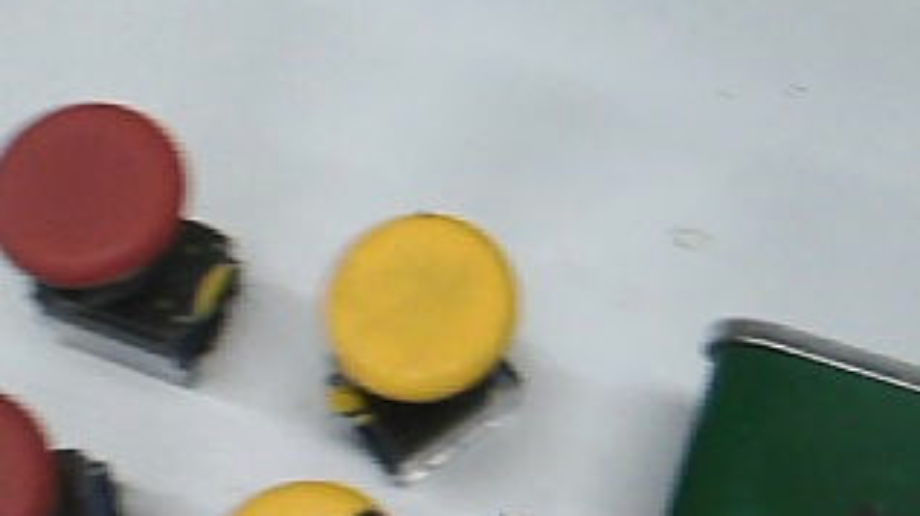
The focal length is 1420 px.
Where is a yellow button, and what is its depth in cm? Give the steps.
Position in the image: (425, 294)
Edges: (326, 308), (515, 308)
Span in the image = 515 - 326 = 189 px
True span ≈ 3.6 cm
Distance from the camera = focal length · true span / span in the image = 1420 · 3.6 / 189 = 27.0 cm
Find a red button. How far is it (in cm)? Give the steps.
Position in the image: (85, 201)
Edges: (87, 105), (87, 285)
Span in the image = 285 - 105 = 180 px
True span ≈ 3.6 cm
Distance from the camera = focal length · true span / span in the image = 1420 · 3.6 / 180 = 28.4 cm
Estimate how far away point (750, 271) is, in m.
0.361
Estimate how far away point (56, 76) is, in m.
0.363
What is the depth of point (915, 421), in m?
0.277
